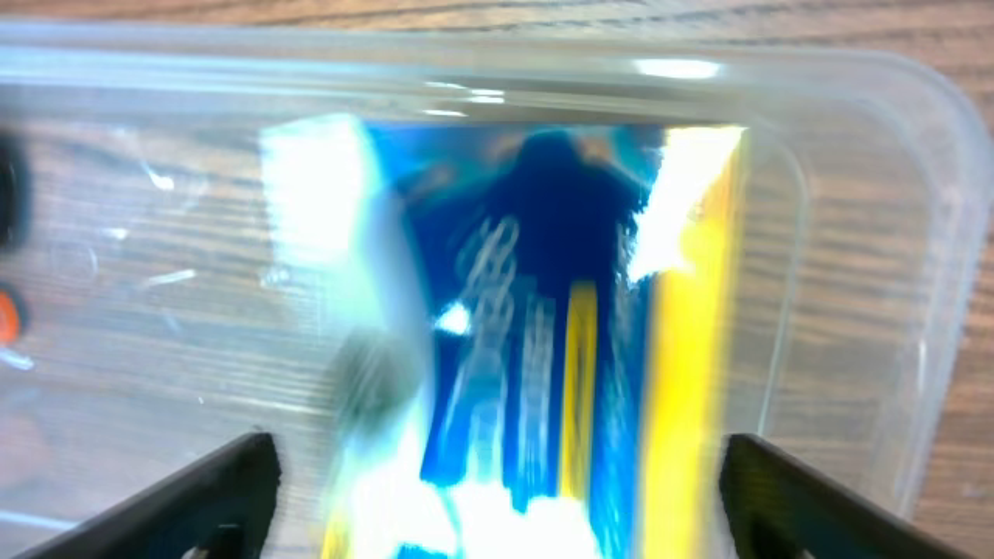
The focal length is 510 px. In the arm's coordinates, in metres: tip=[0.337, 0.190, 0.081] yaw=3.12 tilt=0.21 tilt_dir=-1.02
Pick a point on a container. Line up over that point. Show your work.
Container: pixel (188, 311)
Going straight down, the gripper lands at: (522, 313)
Offset right in the picture ≈ -0.133 m
Offset up in the picture ≈ -0.006 m
Picture right, in the arm's axes = (cos(yaw), sin(yaw)) = (cos(3.12), sin(3.12)) = (-1.000, 0.022)
Picture up, in the arm's axes = (-sin(yaw), cos(yaw)) = (-0.022, -1.000)
Move = offset right · picture right + offset up · picture up = -0.133 · (-1.000, 0.022) + (-0.006) · (-0.022, -1.000) = (0.133, 0.003) m
Goal = tip + move = (0.337, 0.190) + (0.133, 0.003) = (0.470, 0.193) m
Length of the move = √(0.133² + 0.003²) = 0.133 m
Lined up to begin with (within 0.02 m)? 0.133 ≥ 0.02, so no
